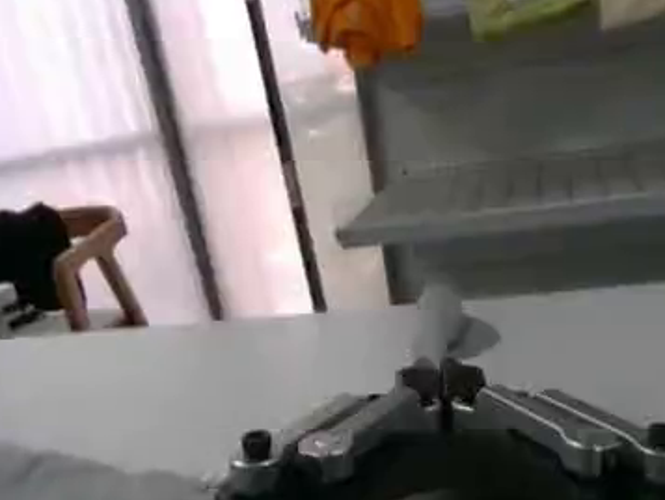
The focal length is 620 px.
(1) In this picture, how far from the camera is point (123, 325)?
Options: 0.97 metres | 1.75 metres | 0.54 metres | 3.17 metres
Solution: 1.75 metres
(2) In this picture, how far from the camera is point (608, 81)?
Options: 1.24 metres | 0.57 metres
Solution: 1.24 metres
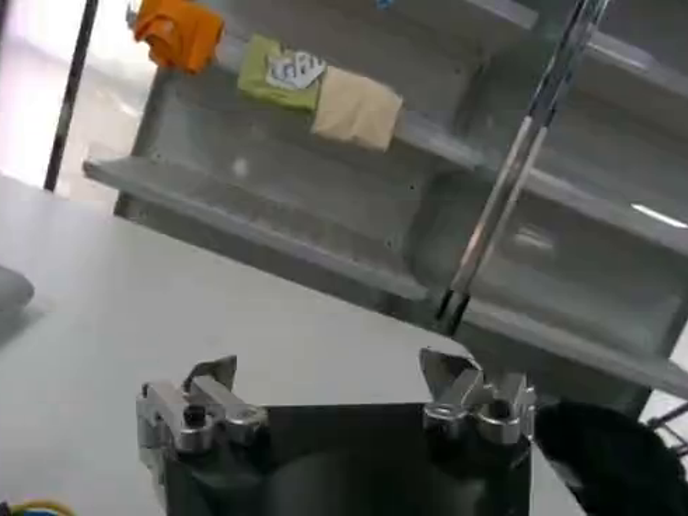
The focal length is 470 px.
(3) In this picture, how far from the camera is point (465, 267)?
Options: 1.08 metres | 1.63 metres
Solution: 1.08 metres
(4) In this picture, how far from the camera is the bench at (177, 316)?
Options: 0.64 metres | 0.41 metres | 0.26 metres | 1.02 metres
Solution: 0.41 metres
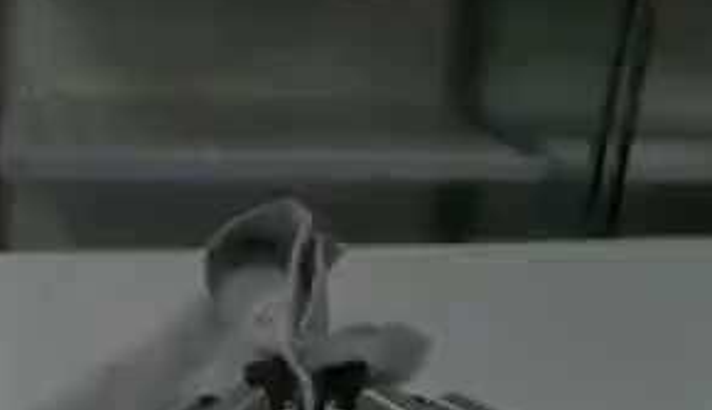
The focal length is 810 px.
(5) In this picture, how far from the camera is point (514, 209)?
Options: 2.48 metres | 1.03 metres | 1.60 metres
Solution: 1.60 metres
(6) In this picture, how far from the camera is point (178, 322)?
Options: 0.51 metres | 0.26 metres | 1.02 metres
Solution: 0.51 metres
